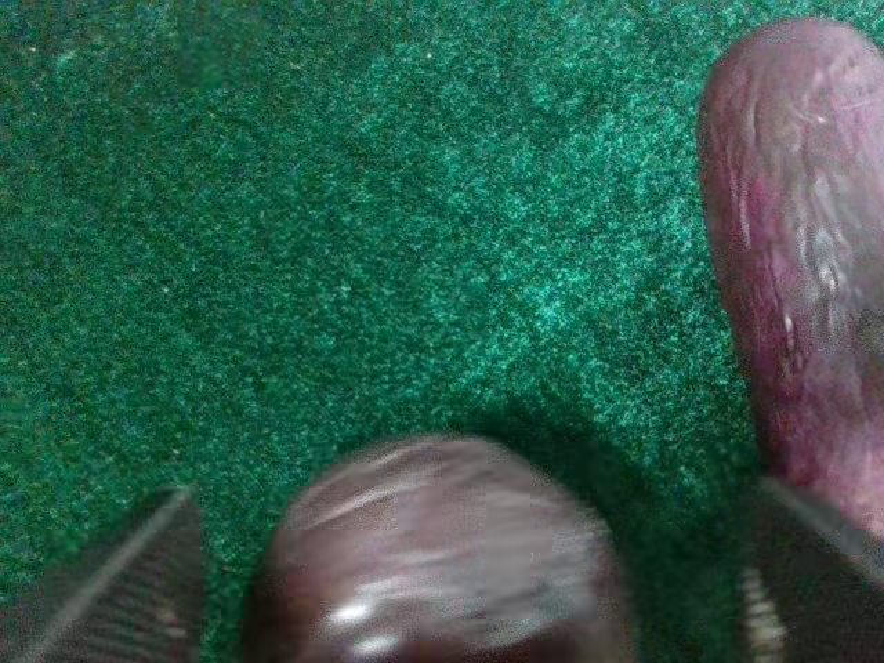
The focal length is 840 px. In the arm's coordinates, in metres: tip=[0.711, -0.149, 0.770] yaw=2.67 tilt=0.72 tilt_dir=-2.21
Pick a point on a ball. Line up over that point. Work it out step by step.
Ball: pixel (442, 532)
Going straight down, the gripper lands at: (473, 540)
Offset right in the picture ≈ -0.005 m
Offset up in the picture ≈ 0.001 m
Picture right, in the arm's axes = (cos(yaw), sin(yaw)) = (cos(2.67), sin(2.67)) = (-0.891, 0.454)
Picture up, in the arm's axes = (-sin(yaw), cos(yaw)) = (-0.454, -0.891)
Move = offset right * picture right + offset up * picture up = -0.005 * (-0.891, 0.454) + 0.001 * (-0.454, -0.891) = (0.004, -0.003) m
Goal = tip + move = (0.711, -0.149) + (0.004, -0.003) = (0.715, -0.152) m
Length of the move = sqrt(0.004^2 + (-0.003)^2) = 0.005 m
Lined up before moving (within 0.02 m)? 0.005 < 0.02, so yes
